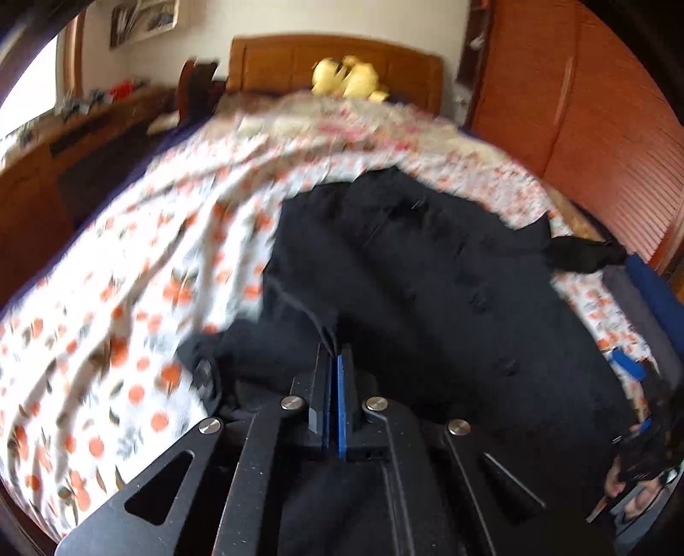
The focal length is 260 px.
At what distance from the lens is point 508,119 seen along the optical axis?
3.174 ft

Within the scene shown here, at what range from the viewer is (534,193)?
603 millimetres

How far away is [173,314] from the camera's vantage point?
9.58 inches

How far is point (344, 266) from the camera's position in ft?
0.953

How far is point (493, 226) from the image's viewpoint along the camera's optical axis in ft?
1.388

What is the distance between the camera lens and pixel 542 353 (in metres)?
0.244

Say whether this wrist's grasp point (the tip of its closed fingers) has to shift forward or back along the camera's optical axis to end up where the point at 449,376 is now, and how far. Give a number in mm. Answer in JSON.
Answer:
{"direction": "forward", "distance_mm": 92}

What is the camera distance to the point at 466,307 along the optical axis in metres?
0.291

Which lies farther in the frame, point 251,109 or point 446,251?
point 251,109

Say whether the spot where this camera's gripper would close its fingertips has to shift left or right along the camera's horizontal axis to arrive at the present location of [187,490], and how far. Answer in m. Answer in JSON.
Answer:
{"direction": "left", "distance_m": 0.034}

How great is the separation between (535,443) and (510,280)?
242 mm

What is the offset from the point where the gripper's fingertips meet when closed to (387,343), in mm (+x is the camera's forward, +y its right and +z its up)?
(102, 46, -14)

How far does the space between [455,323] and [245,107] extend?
1.331m

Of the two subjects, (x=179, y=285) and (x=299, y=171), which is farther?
(x=299, y=171)

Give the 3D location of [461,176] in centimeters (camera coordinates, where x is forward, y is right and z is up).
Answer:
(63.2, 34.6, 31.4)

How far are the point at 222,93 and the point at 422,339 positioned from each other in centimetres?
158.4

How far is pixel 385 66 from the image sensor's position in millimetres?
1249

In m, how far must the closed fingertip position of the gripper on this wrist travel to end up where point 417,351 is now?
0.131

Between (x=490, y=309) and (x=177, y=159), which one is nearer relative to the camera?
(x=490, y=309)

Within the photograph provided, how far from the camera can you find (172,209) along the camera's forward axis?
0.383m

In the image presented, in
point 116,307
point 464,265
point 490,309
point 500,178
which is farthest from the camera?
point 500,178

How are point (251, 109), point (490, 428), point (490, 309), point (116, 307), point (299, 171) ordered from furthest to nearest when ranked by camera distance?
point (251, 109) → point (299, 171) → point (490, 309) → point (116, 307) → point (490, 428)

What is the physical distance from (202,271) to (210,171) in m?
0.314

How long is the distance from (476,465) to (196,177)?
23.17 inches

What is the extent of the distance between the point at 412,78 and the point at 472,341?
1.846 meters

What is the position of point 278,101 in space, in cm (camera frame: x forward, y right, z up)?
(111.8, -30.8, 99.2)

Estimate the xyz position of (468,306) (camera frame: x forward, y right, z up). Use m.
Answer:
(0.293, 0.160, -0.020)
